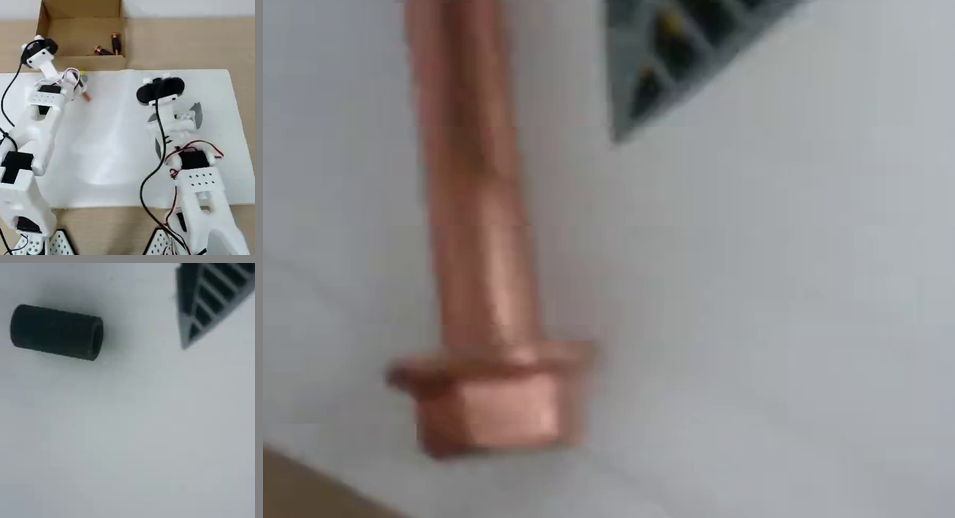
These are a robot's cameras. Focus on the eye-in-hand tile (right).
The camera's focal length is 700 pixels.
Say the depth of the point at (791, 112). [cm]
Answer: 15.5 cm.
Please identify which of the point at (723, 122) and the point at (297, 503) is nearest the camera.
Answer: The point at (297, 503).
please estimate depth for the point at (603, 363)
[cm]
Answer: 14.5 cm.
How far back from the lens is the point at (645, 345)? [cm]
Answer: 14.8 cm.
